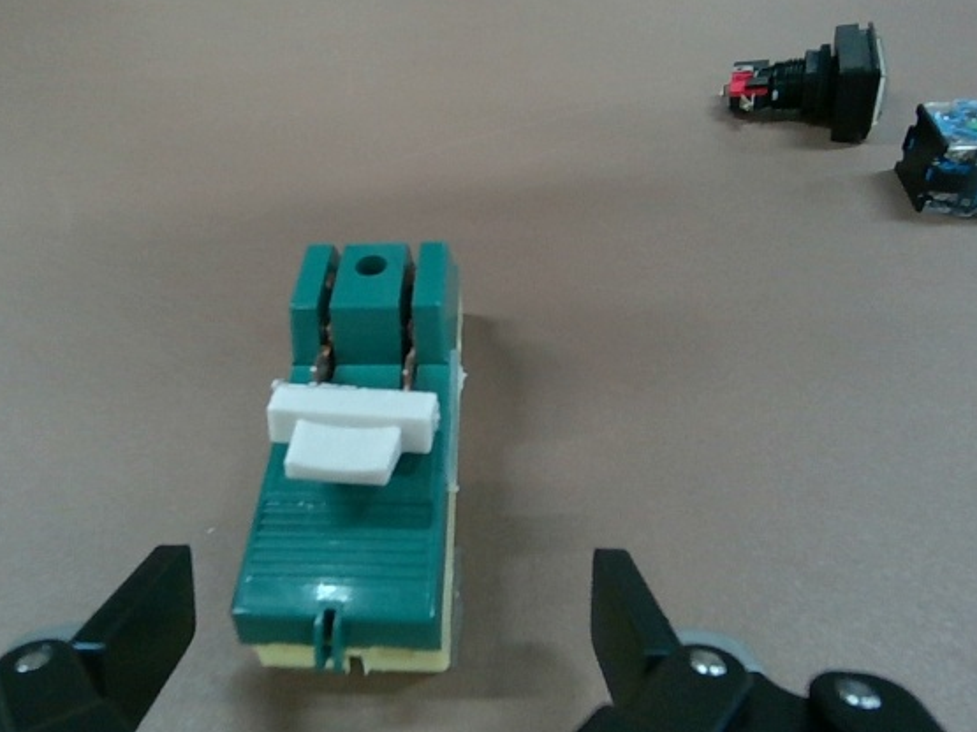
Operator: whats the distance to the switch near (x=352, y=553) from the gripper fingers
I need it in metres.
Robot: 0.025
